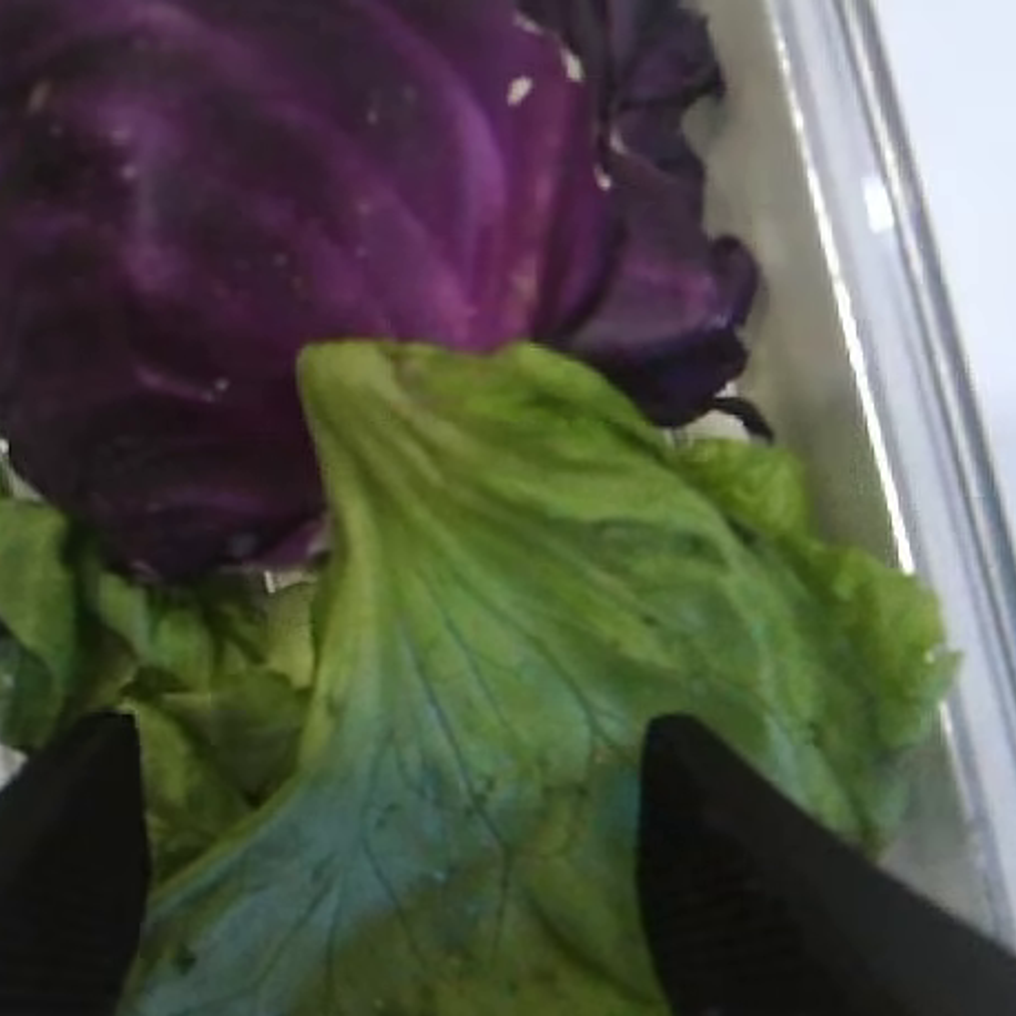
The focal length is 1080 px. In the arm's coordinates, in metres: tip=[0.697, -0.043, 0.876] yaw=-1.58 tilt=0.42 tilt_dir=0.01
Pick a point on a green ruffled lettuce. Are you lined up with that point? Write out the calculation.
Green ruffled lettuce: at (566, 666)
Going straight down, the gripper lands at: (392, 773)
Error right in the picture ≈ 0.022 m
Error up in the picture ≈ 0.013 m
Picture right, in the arm's axes = (cos(yaw), sin(yaw)) = (cos(-1.58), sin(-1.58)) = (-0.009, -1.000)
Picture up, in the arm's axes = (-sin(yaw), cos(yaw)) = (1.000, -0.009)
Move = error right × picture right + error up × picture up = 0.022 × (-0.009, -1.000) + 0.013 × (1.000, -0.009) = (0.013, -0.022) m
New position = tip + move = (0.697, -0.043) + (0.013, -0.022) = (0.710, -0.065) m
Length of the move = √(0.013² + (-0.022)²) = 0.026 m
Lined up (within 0.02 m)? 0.026 ≥ 0.02, so no
